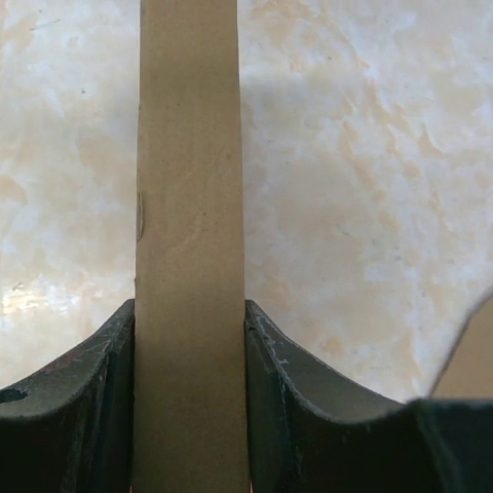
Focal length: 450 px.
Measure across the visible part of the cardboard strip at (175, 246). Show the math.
Physical size ~ 3.0 cm
Endpoints: (137, 246), (242, 246)
Apparent size = 242 - 137 = 105 px
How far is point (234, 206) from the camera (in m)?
0.129
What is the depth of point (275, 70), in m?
0.293
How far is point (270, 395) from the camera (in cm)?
8.7
